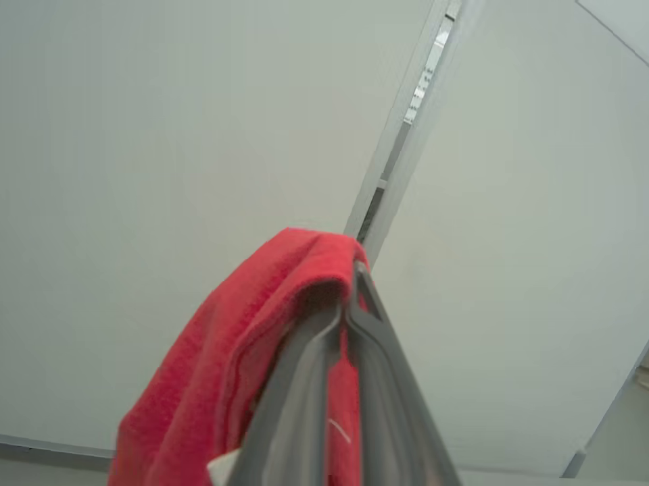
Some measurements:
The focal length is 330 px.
Compute the depth of the point at column 577, row 178 in camera coordinates.
71.2 centimeters

what's the real distance the point at column 436, row 356 to the point at column 497, row 173
42.5 centimeters

Find the depth of the point at column 291, row 141.
55.6 centimeters

For this image, is the point at column 218, row 75 less than 20 centimeters away from the camera? Write 1 for yes and 0 for no.
0

